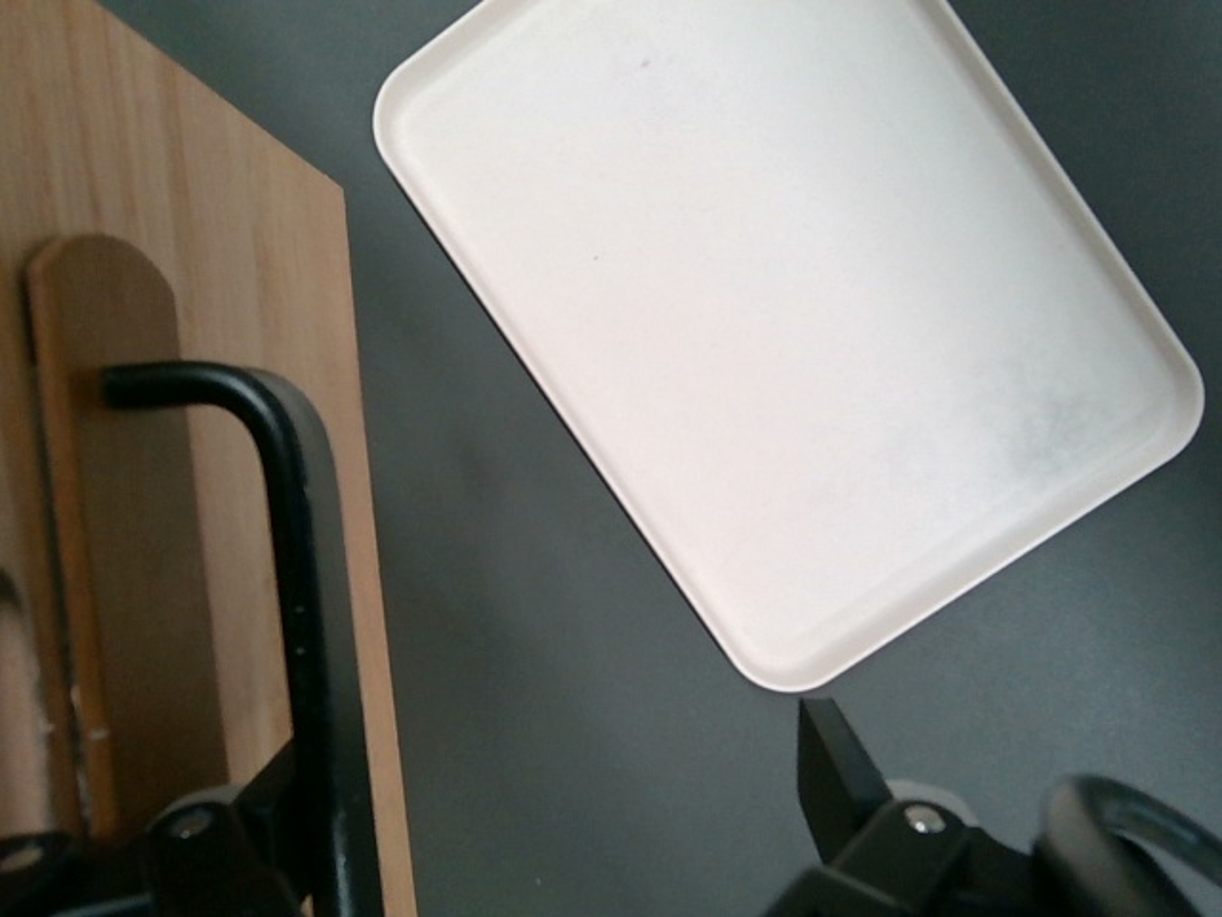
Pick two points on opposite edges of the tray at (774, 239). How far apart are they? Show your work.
True size ≈ 27.1 cm
Edges: (560, 413), (1013, 101)
Size in the image = √((1013 − 560)² + (413 − 101)²) = 550 px
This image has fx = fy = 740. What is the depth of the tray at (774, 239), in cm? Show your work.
Depth = focal length × true size ÷ size in the image = 740 × 27.1 ÷ 550 = 36.5 cm
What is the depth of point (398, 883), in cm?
19.3
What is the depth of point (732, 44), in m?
0.367
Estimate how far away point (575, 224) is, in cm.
37.7
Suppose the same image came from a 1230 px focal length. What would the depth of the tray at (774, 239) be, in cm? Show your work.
Depth = focal length × true size ÷ size in the image = 1230 × 27.1 ÷ 550 = 60.6 cm
